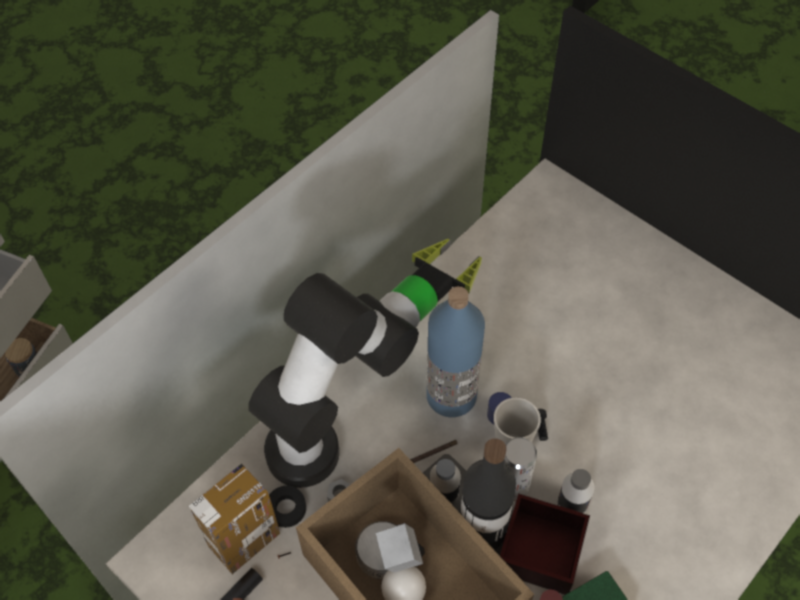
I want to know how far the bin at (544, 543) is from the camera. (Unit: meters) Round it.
1.6 m.

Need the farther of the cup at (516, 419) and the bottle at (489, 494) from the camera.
The cup.

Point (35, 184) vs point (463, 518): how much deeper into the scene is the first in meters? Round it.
1.6 m.

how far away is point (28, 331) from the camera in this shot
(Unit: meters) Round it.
2.6 m.

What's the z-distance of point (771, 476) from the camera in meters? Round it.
1.7 m.

